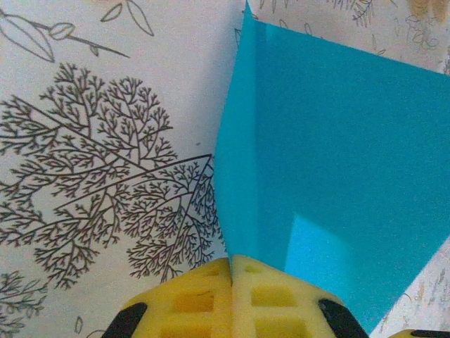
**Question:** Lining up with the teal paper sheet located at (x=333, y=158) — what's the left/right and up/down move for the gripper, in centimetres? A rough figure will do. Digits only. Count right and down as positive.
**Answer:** 4, -3

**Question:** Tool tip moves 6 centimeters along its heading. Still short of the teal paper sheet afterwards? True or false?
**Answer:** false

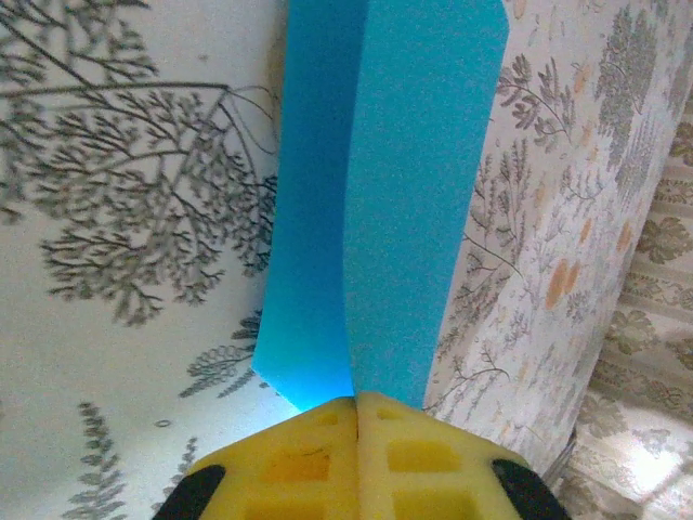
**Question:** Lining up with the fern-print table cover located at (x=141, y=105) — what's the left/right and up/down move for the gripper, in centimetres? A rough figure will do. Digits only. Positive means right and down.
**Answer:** -4, -6

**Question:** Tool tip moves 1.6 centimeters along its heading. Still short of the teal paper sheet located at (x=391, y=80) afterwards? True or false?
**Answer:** true

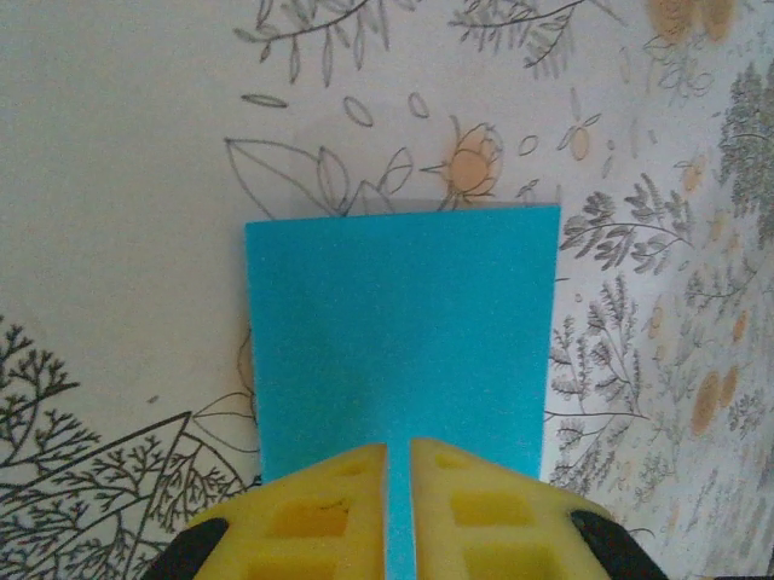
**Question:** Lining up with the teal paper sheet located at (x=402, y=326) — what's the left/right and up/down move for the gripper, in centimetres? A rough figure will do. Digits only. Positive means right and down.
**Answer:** 0, -2

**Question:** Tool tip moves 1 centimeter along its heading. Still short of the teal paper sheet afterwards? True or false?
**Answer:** true

